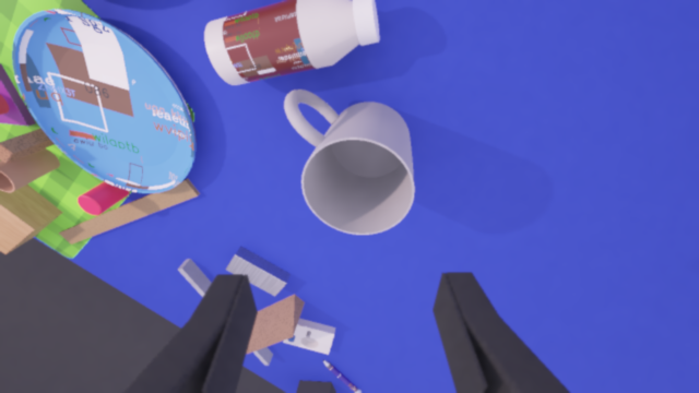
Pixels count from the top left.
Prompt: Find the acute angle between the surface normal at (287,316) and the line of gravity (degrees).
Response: 68°

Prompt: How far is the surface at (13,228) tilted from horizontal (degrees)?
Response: 0°

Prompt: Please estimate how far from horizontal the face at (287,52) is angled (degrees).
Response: 19°

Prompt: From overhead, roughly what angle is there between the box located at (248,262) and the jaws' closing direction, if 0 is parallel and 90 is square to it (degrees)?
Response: 34°

